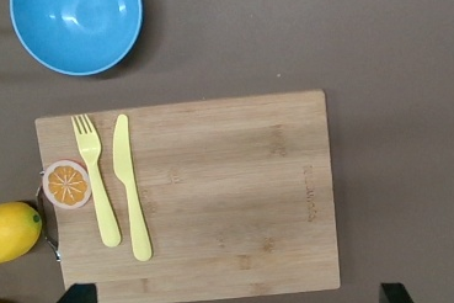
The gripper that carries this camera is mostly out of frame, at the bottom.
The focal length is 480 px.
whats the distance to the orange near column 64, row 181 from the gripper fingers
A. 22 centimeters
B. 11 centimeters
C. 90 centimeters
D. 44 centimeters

D. 44 centimeters

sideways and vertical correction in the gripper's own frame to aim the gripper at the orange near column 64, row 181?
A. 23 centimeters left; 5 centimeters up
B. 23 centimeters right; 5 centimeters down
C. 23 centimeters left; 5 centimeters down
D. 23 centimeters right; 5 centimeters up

C. 23 centimeters left; 5 centimeters down

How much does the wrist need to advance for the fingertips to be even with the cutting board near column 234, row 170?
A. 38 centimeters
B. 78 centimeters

A. 38 centimeters

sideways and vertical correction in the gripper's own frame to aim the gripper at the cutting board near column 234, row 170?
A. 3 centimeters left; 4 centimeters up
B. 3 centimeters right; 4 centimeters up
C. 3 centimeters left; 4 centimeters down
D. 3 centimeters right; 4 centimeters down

C. 3 centimeters left; 4 centimeters down

